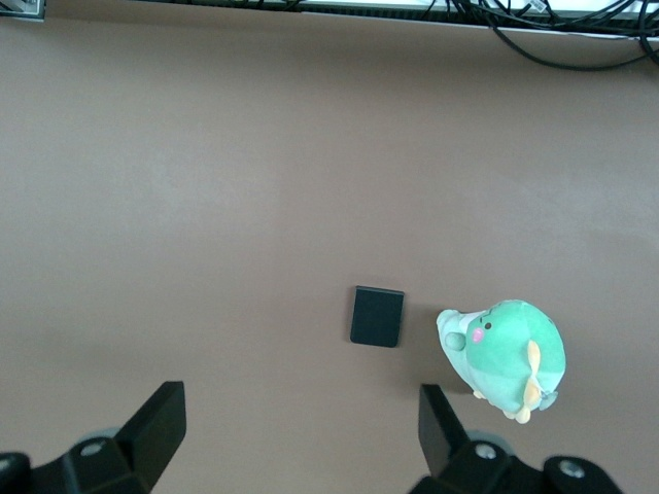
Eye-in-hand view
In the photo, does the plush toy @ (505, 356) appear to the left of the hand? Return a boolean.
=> False
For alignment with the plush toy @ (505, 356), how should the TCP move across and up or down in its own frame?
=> Right 7.8 in and down 3.4 in.
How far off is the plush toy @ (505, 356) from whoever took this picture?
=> About 16.7 in.
